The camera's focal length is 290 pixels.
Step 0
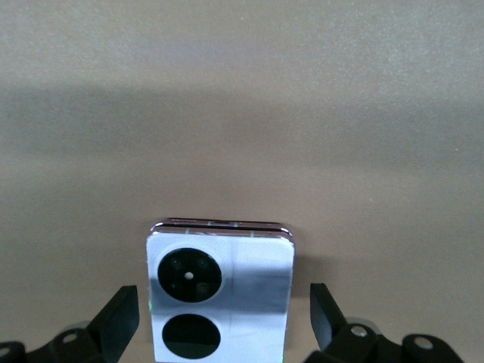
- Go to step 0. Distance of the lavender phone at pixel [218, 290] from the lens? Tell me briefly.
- 5.7 in or so.
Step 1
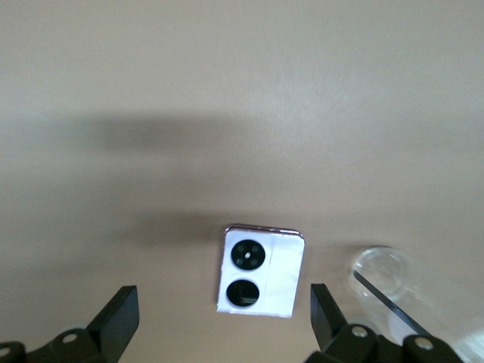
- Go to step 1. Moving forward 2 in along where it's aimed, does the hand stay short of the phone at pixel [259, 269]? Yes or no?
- yes
